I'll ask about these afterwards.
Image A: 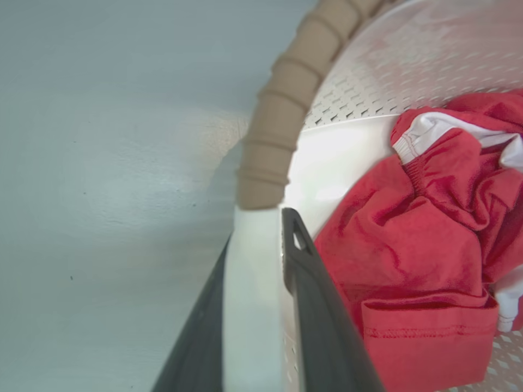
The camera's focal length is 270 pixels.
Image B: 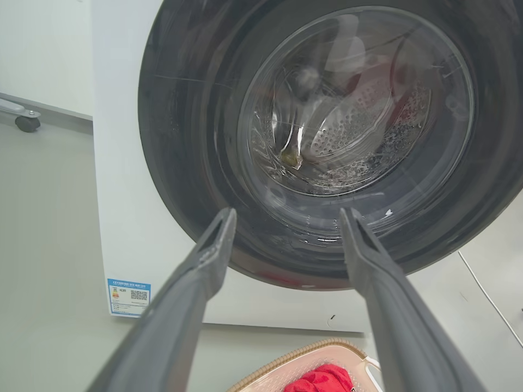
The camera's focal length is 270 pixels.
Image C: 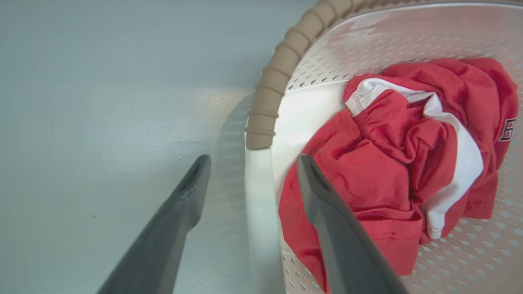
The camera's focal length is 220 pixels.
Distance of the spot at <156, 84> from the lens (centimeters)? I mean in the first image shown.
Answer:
18.8 cm
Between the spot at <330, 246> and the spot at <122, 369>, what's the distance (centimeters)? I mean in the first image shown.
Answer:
17.7 cm
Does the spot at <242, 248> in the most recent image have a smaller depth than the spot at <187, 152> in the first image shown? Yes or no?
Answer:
no
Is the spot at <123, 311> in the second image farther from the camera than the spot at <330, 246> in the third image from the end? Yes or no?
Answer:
yes
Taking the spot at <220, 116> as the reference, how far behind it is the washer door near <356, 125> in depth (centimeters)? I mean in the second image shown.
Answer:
6.6 cm
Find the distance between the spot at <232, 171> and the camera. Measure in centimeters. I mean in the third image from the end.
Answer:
20.0 cm
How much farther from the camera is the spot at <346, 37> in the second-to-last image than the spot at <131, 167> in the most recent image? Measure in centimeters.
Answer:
6.7 cm
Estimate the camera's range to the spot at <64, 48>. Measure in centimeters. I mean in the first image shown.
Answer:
17.3 cm
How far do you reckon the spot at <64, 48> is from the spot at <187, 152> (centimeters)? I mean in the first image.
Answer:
10.0 cm
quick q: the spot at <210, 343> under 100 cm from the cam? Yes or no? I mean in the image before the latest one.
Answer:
yes
